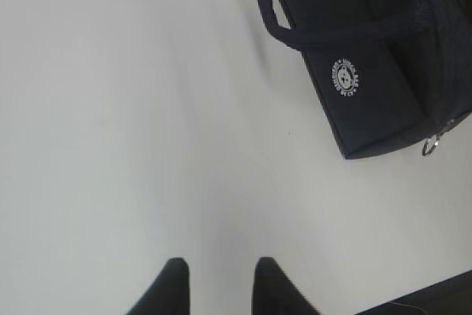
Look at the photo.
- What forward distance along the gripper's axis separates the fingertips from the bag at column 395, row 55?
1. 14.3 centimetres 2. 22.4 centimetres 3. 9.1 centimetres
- 2. 22.4 centimetres
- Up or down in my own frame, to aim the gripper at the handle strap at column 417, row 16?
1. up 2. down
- 1. up
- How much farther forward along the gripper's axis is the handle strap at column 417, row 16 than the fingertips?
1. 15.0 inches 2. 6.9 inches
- 2. 6.9 inches
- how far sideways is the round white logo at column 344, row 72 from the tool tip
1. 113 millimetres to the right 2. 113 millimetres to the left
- 1. 113 millimetres to the right
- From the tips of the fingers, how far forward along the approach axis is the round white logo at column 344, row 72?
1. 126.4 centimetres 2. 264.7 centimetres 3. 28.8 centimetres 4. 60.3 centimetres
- 3. 28.8 centimetres
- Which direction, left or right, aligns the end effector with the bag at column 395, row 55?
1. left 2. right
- 2. right
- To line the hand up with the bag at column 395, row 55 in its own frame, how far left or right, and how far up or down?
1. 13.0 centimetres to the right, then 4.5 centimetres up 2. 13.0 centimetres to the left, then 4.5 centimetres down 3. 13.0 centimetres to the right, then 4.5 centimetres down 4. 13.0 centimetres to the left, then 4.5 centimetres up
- 1. 13.0 centimetres to the right, then 4.5 centimetres up
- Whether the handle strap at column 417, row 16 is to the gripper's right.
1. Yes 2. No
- 1. Yes
